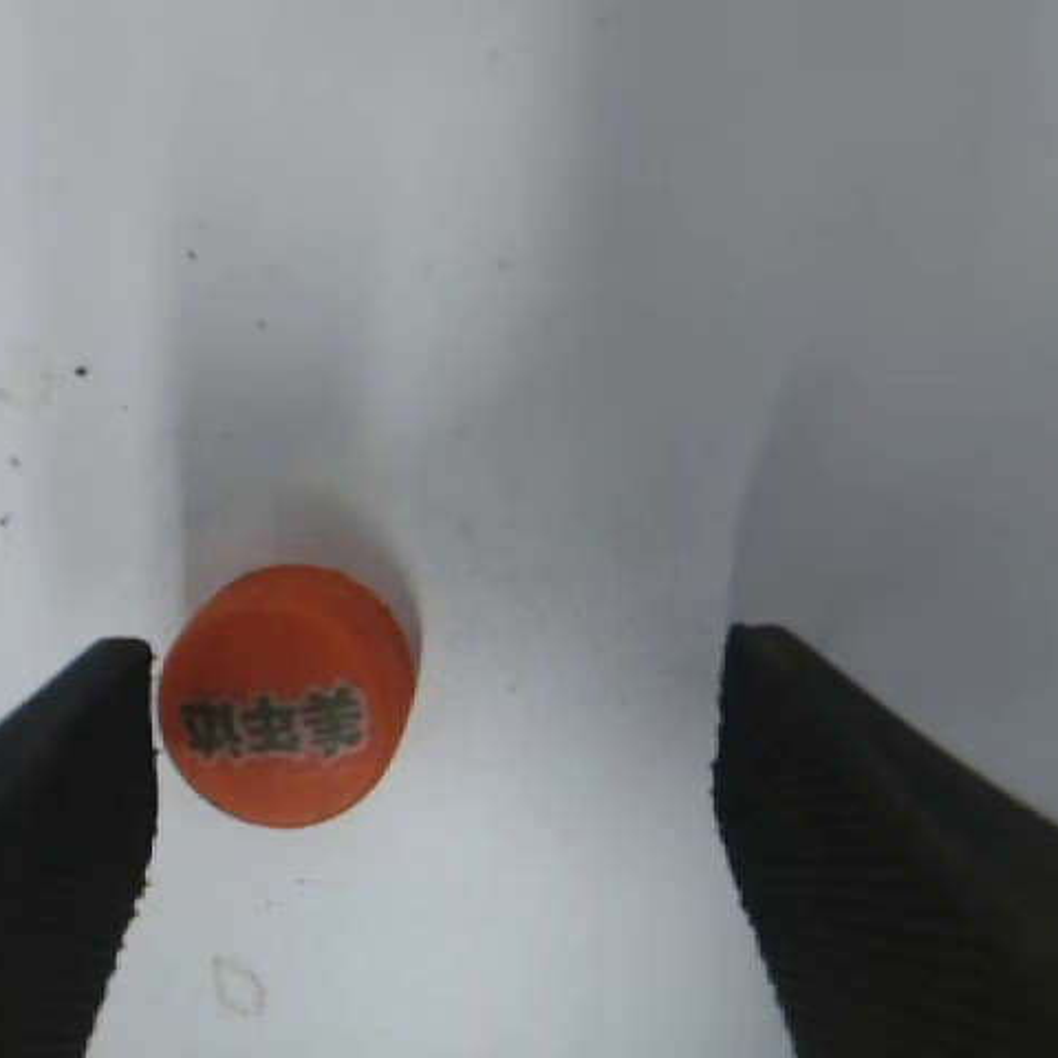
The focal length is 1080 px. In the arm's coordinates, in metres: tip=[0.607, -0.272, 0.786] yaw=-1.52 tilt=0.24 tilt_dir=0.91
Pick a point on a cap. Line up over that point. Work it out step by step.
Cap: pixel (287, 693)
Where the gripper would land: (454, 675)
Error right in the image ≈ -0.017 m
Error up in the image ≈ 0.003 m
Image right, in the arm's axes = (cos(yaw), sin(yaw)) = (cos(-1.52), sin(-1.52)) = (0.051, -0.999)
Image up, in the arm's axes = (-sin(yaw), cos(yaw)) = (0.999, 0.051)
Move = error right × image right + error up × image up = -0.017 × (0.051, -0.999) + 0.003 × (0.999, 0.051) = (0.002, 0.017) m
Target = tip + move = (0.607, -0.272) + (0.002, 0.017) = (0.609, -0.255) m
Length of the move = √(0.002² + 0.017²) = 0.017 m
Lined up already (within 0.02 m)? 0.017 < 0.02, so yes
